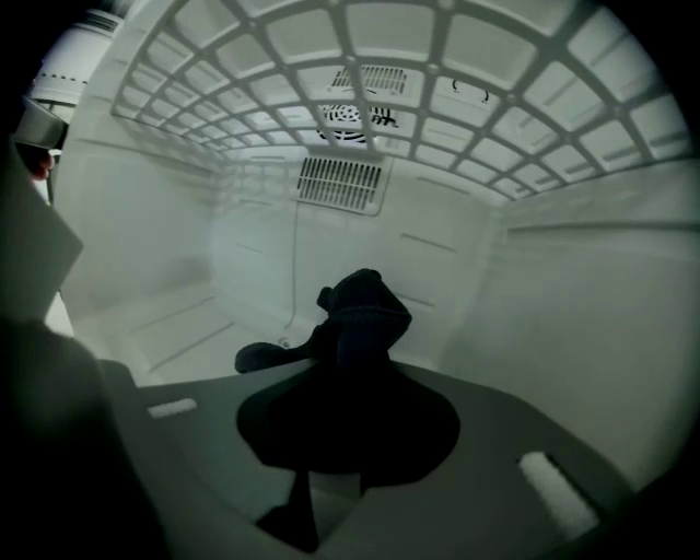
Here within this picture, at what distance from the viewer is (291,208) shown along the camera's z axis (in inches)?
6.84

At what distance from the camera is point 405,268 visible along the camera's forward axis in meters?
0.160

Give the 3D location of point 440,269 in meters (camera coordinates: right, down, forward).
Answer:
(0.086, -0.007, 0.152)

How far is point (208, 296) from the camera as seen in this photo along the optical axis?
0.634ft

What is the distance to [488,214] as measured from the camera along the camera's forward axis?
0.432 feet

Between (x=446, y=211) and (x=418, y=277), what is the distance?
0.232ft

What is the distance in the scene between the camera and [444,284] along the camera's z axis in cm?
15.4

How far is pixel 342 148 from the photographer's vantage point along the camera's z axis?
128mm

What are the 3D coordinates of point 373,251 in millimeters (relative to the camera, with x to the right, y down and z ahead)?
(20, -26, 164)

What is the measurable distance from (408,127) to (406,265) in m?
0.144

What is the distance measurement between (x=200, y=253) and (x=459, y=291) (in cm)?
33.2

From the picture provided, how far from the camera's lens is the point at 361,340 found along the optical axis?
93 mm

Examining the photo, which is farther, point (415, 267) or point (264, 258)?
point (264, 258)

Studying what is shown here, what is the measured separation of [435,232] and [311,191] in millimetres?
137

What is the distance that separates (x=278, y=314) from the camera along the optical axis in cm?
19.8

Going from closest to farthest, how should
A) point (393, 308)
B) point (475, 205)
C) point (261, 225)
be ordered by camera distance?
point (393, 308), point (475, 205), point (261, 225)

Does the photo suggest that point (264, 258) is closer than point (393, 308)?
No
